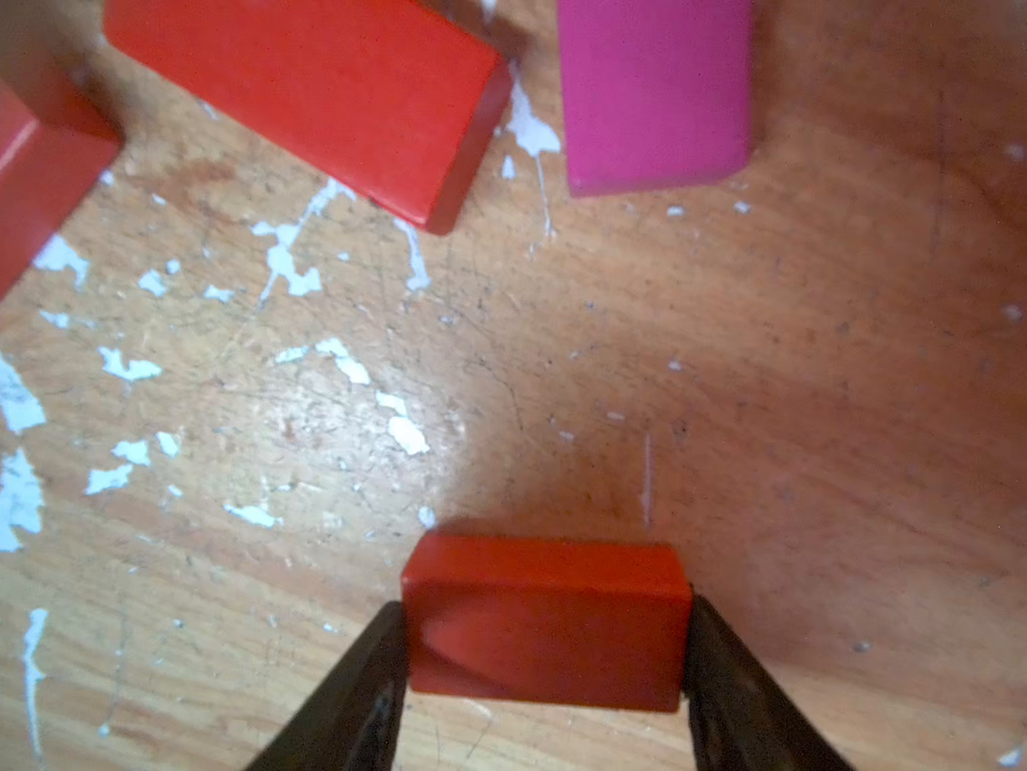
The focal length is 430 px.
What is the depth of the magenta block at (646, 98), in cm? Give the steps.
Actual span ≈ 2.9 cm
Opposite edges: (562, 98), (752, 98)
Span in the image = 752 − 562 = 190 px
Depth = focal length × actual span ÷ span in the image = 430 × 2.9 ÷ 190 = 6.6 cm
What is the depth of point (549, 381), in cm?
9.2
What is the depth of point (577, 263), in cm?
8.7
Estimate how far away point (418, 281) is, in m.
0.090
